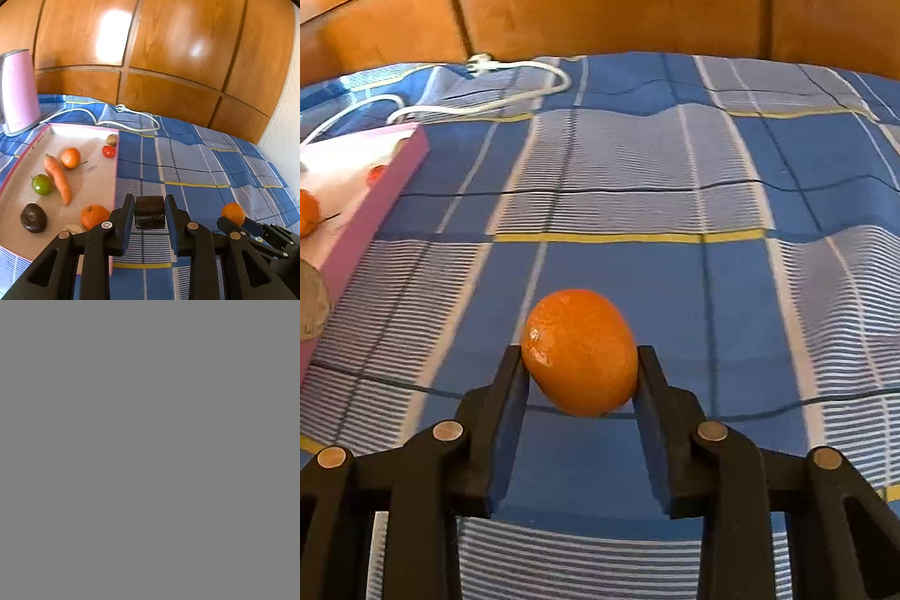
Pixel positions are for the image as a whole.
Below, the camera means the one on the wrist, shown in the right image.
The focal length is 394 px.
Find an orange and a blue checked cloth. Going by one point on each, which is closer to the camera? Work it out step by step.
Orange: at (580, 361), depth ≈ 9.9 cm
Blue checked cloth: at (778, 214), depth ≈ 21.9 cm
Comparison: 9.9 < 21.9
Closer to the camera: orange
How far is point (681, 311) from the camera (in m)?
0.184
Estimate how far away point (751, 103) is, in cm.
32.2
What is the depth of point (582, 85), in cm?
38.2
